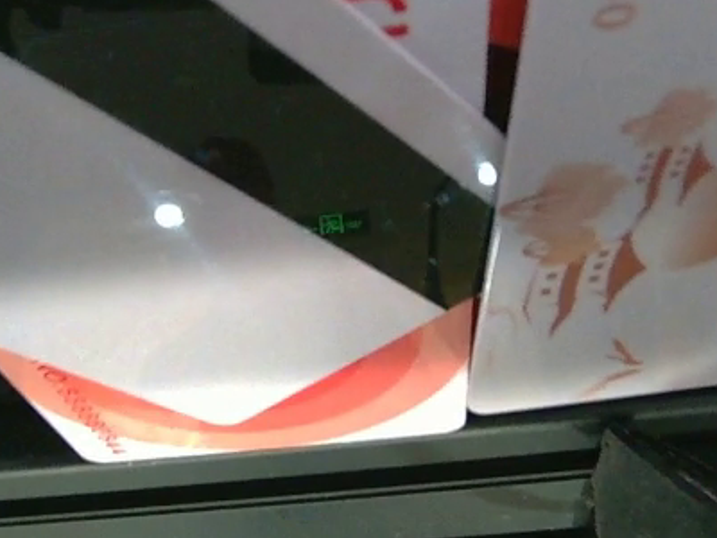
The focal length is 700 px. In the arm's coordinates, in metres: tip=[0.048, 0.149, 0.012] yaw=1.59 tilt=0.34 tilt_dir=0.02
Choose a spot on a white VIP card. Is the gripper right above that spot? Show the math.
White VIP card: at (676, 241)
Where the gripper would land: (293, 447)
Offset right in the image: about 0.035 m
Offset up in the image: about 0.044 m
Image right, in the arm's axes = (cos(yaw), sin(yaw)) = (cos(1.59), sin(1.59)) = (-0.019, 1.000)
Image up, in the arm's axes = (-sin(yaw), cos(yaw)) = (-1.000, -0.019)
Move = offset right * image right + offset up * image up = 0.035 * (-0.019, 1.000) + 0.044 * (-1.000, -0.019) = (-0.045, 0.034) m
Target = tip + move = (0.048, 0.149) + (-0.045, 0.034) = (0.003, 0.183) m
Distance to move = sqrt((-0.045)^2 + 0.034^2) = 0.056 m
Lined up (within 0.02 m)? 0.056 >= 0.02, so no
